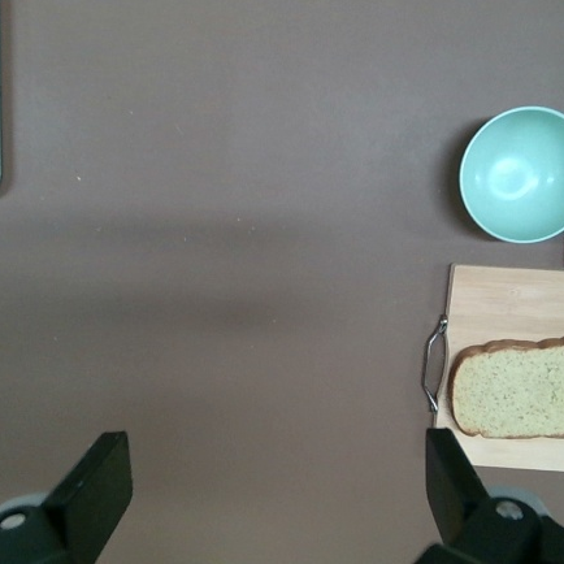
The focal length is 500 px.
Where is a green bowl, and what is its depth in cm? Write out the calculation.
Position in the image: (526, 168)
Edge pixels: (526, 107), (526, 242)
Size in the image = 242 − 107 = 135 px
True size ≈ 13.4 cm
Depth = focal length × true size / size in the image = 500 × 13.4 / 135 = 49.6 cm
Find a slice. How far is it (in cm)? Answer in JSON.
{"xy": [512, 389], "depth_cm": 54.9}
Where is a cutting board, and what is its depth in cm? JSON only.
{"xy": [495, 303], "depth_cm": 55.5}
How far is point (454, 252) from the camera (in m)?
0.559
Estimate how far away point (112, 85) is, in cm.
54.0
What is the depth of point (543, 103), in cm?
53.2
